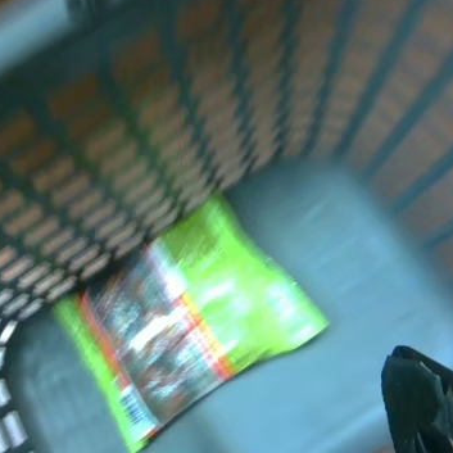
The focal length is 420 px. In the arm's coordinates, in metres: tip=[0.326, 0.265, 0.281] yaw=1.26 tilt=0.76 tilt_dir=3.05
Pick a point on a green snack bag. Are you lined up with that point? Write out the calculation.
Green snack bag: at (200, 311)
Spot straight below the gripper: (239, 350)
Offset right in the picture ≈ -0.031 m
Offset up in the picture ≈ 0.031 m
Picture right, in the arm's axes = (cos(yaw), sin(yaw)) = (cos(1.26), sin(1.26)) = (0.306, 0.952)
Picture up, in the arm's axes = (-sin(yaw), cos(yaw)) = (-0.952, 0.306)
Move = offset right × picture right + offset up × picture up = -0.031 × (0.306, 0.952) + 0.031 × (-0.952, 0.306) = (-0.039, -0.020) m
Target = tip + move = (0.326, 0.265) + (-0.039, -0.020) = (0.287, 0.245) m
Distance to move = √((-0.039)² + (-0.020)²) = 0.044 m
Lined up (within 0.02 m)? 0.044 ≥ 0.02, so no
